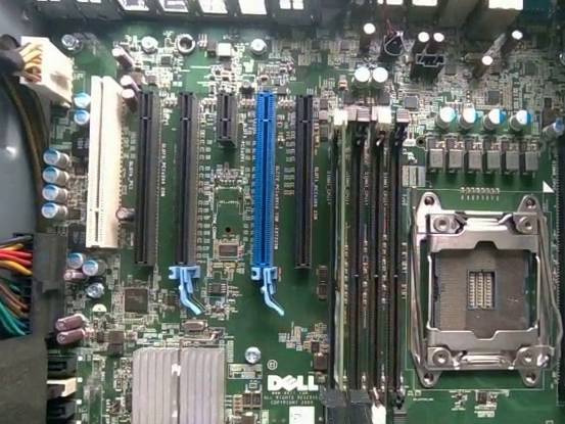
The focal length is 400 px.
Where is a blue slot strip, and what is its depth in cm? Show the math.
Position in the image: (264, 271)
Edges: (259, 93), (268, 305)
Apparent span = sqrt((268 - 259)^2 + (305 - 93)^2) = 212 px
Actual span: about 10.9 cm
Depth = focal length * actual span / apparent span = 400 * 10.9 / 212 = 20.6 cm
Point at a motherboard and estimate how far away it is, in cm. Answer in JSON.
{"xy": [371, 204], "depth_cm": 21.6}
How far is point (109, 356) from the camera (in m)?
0.210
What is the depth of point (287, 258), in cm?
21.5
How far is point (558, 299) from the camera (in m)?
0.219
